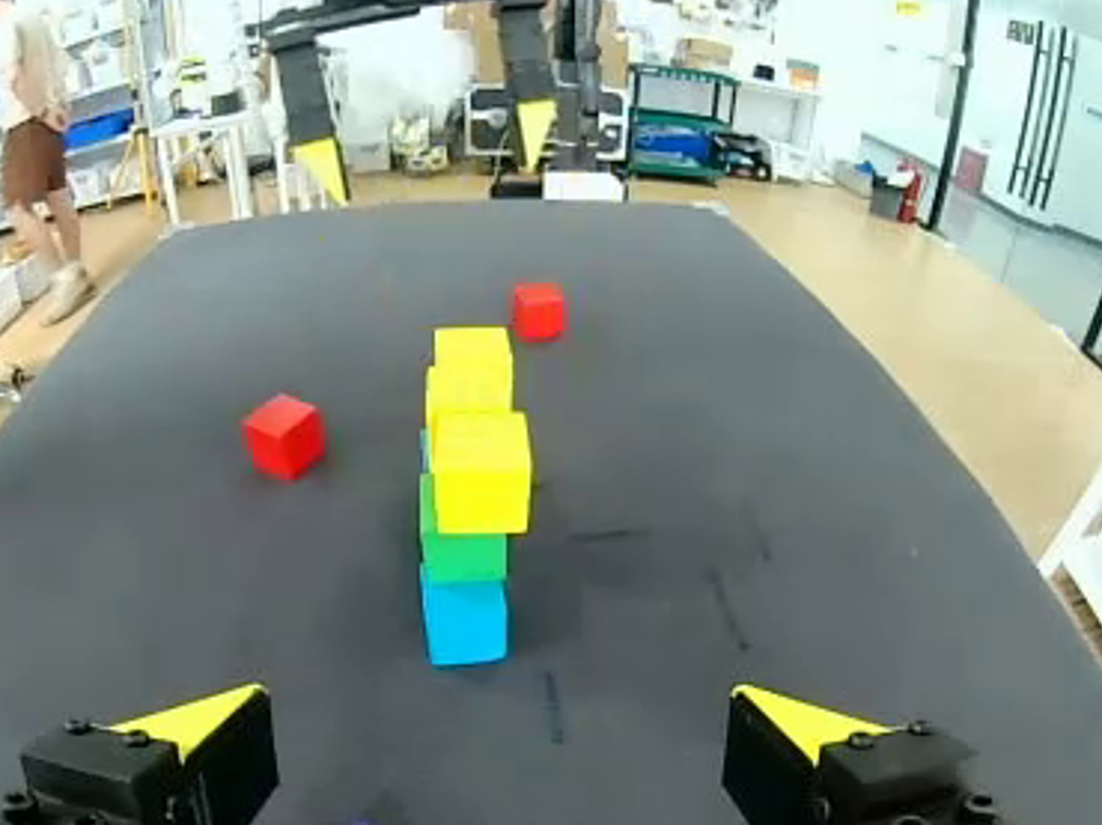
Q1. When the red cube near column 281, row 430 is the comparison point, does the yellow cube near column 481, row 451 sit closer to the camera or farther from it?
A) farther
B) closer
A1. B

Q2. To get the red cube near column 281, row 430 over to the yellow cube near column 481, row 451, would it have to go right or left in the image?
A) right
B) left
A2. A

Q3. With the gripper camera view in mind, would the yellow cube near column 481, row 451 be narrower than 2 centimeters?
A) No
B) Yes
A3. A

